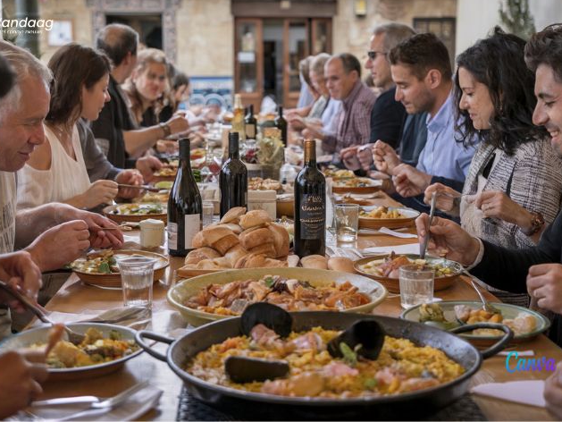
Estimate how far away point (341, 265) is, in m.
2.21
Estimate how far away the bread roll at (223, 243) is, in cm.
233.2
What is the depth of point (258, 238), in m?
2.31
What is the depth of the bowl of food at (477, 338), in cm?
173.6
